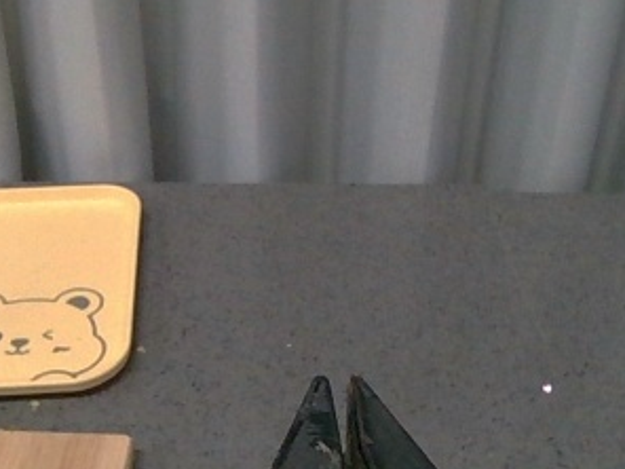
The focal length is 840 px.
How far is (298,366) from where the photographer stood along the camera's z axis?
509 mm

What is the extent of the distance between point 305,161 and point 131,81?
0.167 metres

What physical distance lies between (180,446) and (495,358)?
20.1 centimetres

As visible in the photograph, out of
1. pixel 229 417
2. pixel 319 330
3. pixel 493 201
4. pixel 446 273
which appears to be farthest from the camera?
pixel 493 201

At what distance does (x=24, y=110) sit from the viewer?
68.5 centimetres

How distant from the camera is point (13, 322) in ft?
1.727

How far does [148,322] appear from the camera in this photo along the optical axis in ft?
1.770

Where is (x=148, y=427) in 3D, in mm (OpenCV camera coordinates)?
(-90, 106, 460)

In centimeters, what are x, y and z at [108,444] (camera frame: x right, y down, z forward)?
(-10.5, 10.7, 42.6)

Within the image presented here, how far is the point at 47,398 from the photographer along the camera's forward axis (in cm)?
47.5

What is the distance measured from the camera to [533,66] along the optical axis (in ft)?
2.258

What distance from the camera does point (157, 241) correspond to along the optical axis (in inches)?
24.61

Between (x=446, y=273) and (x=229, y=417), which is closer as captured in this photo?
(x=229, y=417)

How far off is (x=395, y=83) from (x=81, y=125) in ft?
0.845

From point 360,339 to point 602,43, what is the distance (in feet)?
1.024

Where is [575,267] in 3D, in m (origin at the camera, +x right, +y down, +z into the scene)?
(0.186, 0.023, 0.616)

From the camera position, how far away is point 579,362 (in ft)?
1.726

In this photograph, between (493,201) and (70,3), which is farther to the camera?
(493,201)

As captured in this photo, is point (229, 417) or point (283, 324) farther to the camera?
point (283, 324)

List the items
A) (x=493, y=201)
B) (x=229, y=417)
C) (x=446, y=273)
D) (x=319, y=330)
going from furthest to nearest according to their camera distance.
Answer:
(x=493, y=201) > (x=446, y=273) > (x=319, y=330) > (x=229, y=417)

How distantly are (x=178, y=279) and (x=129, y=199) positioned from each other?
0.108m

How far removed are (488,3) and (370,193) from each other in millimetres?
177

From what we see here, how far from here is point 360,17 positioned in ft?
2.184
